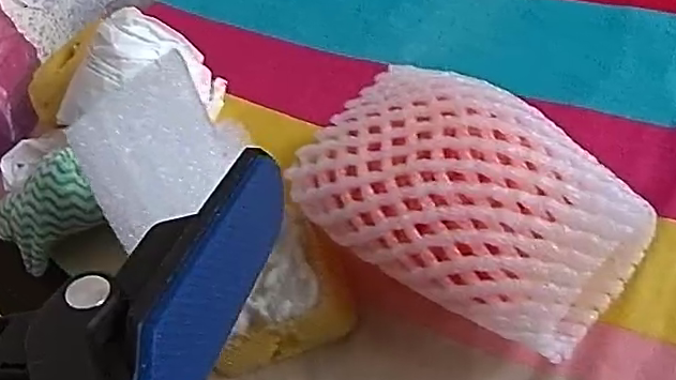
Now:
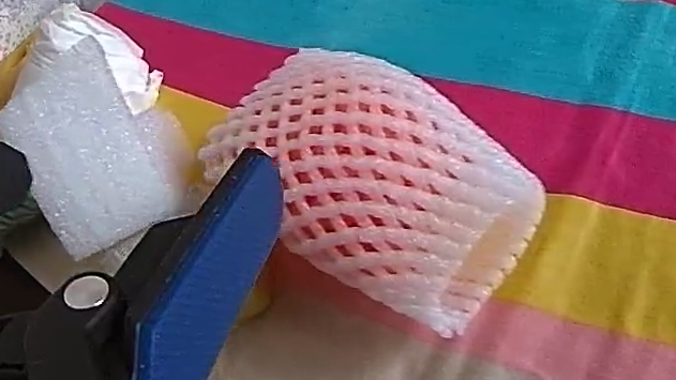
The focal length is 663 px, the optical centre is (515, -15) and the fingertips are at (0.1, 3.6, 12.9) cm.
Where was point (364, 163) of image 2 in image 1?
[479, 189]
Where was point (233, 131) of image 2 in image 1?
[327, 152]
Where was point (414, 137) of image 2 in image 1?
[529, 164]
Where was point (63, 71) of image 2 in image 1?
[142, 85]
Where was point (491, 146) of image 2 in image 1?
[604, 172]
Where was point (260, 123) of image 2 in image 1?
[359, 145]
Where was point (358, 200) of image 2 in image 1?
[473, 227]
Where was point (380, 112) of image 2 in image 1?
[493, 138]
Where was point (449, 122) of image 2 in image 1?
[562, 148]
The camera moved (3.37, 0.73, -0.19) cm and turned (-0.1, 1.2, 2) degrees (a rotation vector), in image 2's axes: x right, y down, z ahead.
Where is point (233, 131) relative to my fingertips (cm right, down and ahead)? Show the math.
In image 1: (327, 152)
Lens distortion: too large to triangulate
Estimated depth ≈ 21.7 cm
Right of the camera ≈ -10.1 cm
Down from the camera ≈ 5.2 cm
Offset = (right, down, depth) - fingertips = (-10.1, 5.2, 21.7) - (0.1, 3.6, 12.9) = (-10.2, 1.6, 8.8) cm
Between the fingers? no
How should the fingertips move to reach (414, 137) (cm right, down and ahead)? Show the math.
In image 1: (529, 164)
Lens distortion: small
Without the rotation = (529, 164) rotated by (0.1, -1.2, -2) degrees = (521, 162)
Shift in x = 521 - 414 = 107 px
Pixels from centre = 521 - 515 = 6 px
Depth = (focal length × move right - pixels from centre × move ahead) / shift = (663 × 3.37 - 6 × (-0.19)) / 107 = (2234.31 - (-1.14)) / 107 = 2235.45 / 107 = 20.9 cm
Right of the camera ≈ -3.3 cm
Down from the camera ≈ 4.9 cm
Offset = (right, down, depth) - fingertips = (-3.3, 4.9, 20.9) - (0.1, 3.6, 12.9) = (-3.4, 1.3, 8.0) cm
Between the fingers? no
